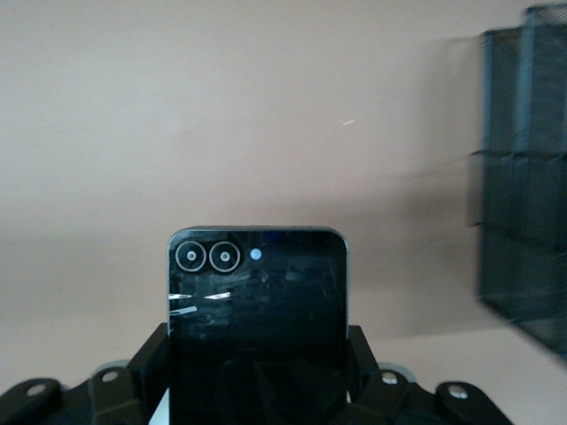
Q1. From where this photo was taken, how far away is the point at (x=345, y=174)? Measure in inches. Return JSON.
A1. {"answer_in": 16.0}

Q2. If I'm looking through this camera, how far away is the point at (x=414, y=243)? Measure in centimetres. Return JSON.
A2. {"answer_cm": 42.7}

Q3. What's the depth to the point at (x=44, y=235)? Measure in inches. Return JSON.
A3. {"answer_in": 15.7}

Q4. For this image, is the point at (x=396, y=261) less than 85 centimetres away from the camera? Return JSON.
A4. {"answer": true}

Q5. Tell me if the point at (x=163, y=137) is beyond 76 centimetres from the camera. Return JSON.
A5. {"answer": false}

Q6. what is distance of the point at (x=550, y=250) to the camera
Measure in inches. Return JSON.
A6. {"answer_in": 12.1}

